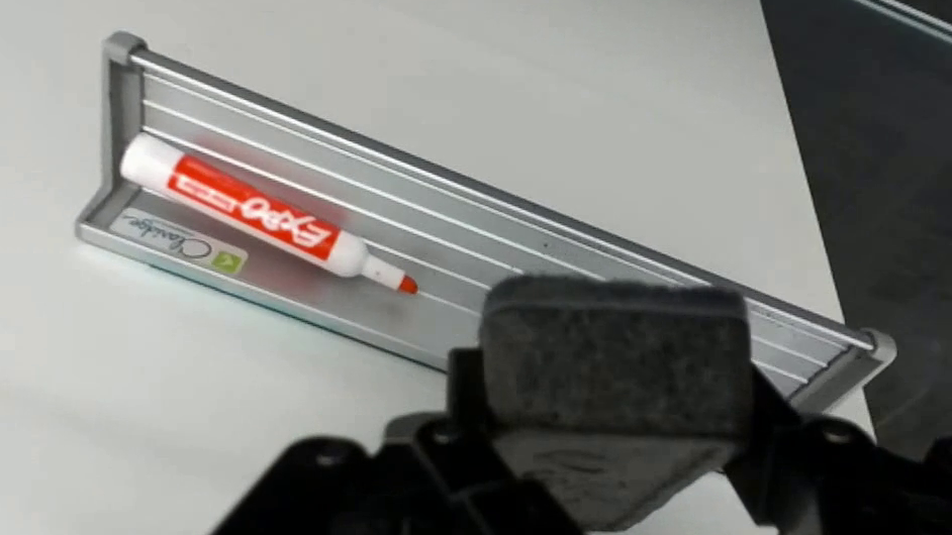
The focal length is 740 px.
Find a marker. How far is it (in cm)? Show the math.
Position in the image: (260, 208)
Edge pixels: (126, 152), (416, 292)
Size in pixels = √((416 − 126)² + (292 − 152)²) = 322 px
Actual size ≈ 11.8 cm
Depth = focal length × actual size ÷ size in pixels = 740 × 11.8 ÷ 322 = 27.1 cm
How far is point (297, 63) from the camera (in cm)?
43.4
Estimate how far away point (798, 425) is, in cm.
12.9
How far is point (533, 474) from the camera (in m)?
0.159
